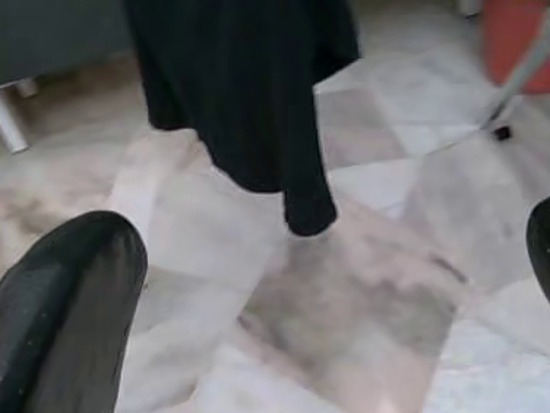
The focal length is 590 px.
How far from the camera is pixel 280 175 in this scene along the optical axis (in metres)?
0.761

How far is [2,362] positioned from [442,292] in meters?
0.906

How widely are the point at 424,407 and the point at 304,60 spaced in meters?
0.485

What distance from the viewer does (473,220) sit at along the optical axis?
99.5 centimetres

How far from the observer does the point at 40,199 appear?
1238 mm

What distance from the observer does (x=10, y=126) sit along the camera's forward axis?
1.323 meters

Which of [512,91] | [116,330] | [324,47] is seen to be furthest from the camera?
[512,91]

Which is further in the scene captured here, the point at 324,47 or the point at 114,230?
the point at 324,47

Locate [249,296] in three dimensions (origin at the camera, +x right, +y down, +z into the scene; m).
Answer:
(-0.043, 0.148, 0.963)

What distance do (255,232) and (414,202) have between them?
0.283m

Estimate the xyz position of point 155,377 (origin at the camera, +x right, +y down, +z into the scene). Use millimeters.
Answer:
(-184, 263, 888)

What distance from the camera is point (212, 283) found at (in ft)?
3.264

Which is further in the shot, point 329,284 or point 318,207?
point 329,284

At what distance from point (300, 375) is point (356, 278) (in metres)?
0.188

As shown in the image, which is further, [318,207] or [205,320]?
[205,320]

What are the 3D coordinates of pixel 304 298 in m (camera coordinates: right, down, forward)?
(0.047, 0.147, 0.943)

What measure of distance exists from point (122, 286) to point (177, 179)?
1.130 m

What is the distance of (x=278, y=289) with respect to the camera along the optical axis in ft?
3.165

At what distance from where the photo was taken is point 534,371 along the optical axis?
807 millimetres

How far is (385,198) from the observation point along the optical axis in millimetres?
1064

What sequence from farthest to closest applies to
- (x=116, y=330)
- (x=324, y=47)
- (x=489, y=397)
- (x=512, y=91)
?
(x=512, y=91) → (x=489, y=397) → (x=324, y=47) → (x=116, y=330)

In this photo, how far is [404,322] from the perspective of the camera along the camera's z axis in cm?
88.5

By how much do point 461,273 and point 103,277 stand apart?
2.982ft
